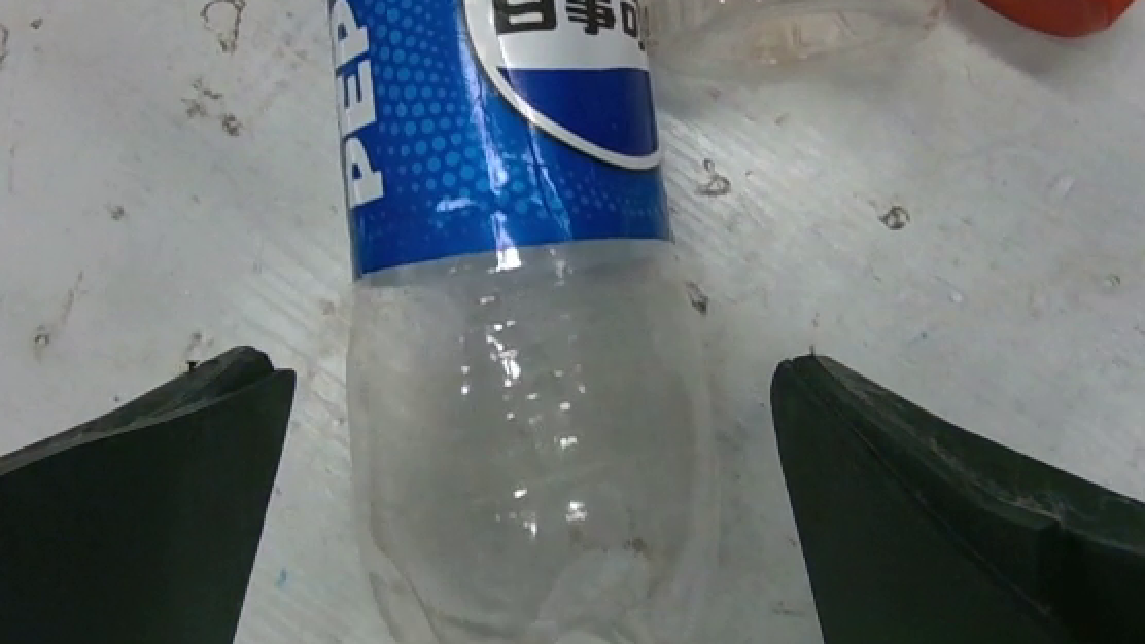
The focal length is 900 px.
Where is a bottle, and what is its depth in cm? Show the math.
Pixel: (524, 359)
Opposite edges: (350, 230), (664, 206)
Apparent size = √((664 - 350)² + (230 - 206)²) = 315 px
True size ≈ 5.2 cm
Distance = focal length × true size / apparent size = 900 × 5.2 / 315 = 14.9 cm
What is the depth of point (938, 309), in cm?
18.1
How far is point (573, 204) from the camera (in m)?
0.137
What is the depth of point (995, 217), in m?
0.179
